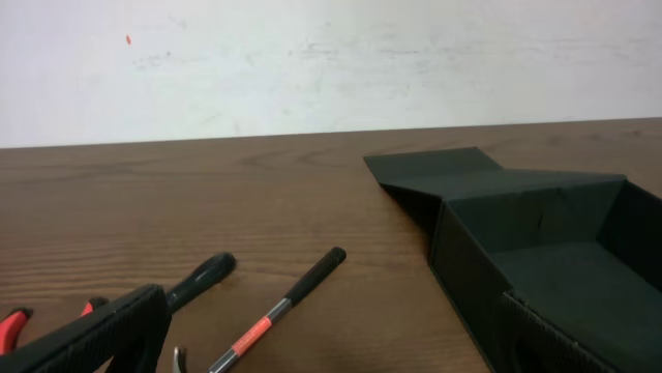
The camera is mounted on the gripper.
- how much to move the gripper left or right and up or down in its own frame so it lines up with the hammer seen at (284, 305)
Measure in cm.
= left: 4.1, then down: 14.5
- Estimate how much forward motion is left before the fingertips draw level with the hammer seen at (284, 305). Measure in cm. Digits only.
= 14.3
